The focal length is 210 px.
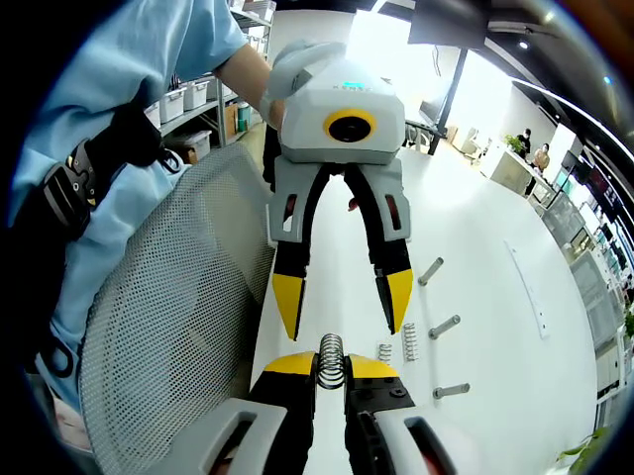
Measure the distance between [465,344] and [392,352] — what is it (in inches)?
5.05

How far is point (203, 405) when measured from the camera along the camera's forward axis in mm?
155

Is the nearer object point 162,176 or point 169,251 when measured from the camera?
point 162,176

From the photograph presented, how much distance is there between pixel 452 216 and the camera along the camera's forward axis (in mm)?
452

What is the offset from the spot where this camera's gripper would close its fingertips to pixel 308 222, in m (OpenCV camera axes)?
(-0.017, -0.084, 0.020)

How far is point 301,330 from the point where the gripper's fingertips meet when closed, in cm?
12.8

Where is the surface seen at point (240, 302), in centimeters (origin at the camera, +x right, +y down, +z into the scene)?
(-11.8, 6.7, 26.6)

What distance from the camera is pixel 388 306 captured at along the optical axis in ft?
0.468

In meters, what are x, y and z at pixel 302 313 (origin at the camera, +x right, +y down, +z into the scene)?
(-0.030, 0.076, 0.258)

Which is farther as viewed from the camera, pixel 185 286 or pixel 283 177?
pixel 185 286

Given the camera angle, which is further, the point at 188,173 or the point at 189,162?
the point at 189,162

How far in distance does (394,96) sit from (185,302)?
25.4cm

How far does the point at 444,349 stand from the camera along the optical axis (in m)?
0.243

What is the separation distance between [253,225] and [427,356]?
0.322m

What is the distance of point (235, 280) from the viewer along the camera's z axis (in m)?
0.267

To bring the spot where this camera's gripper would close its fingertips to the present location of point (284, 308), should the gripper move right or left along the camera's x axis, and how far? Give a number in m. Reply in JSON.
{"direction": "left", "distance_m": 0.032}

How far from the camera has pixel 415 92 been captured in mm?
2835

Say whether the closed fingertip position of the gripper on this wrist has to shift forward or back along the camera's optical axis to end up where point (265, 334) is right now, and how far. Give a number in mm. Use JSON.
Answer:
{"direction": "forward", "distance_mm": 106}

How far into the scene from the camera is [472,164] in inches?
123.42

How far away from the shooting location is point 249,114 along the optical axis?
7.272 ft

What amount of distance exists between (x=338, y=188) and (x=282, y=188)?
1.050 ft

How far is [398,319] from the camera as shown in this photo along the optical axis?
0.466ft

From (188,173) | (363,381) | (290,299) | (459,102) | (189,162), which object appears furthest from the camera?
(459,102)

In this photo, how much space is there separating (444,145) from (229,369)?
4777 millimetres

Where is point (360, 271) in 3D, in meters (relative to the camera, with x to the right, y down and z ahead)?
(0.050, 0.027, 0.311)

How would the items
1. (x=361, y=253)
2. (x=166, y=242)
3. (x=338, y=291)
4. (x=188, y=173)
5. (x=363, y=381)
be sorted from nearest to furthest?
(x=363, y=381) < (x=166, y=242) < (x=188, y=173) < (x=338, y=291) < (x=361, y=253)

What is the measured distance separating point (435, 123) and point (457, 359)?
950 mm
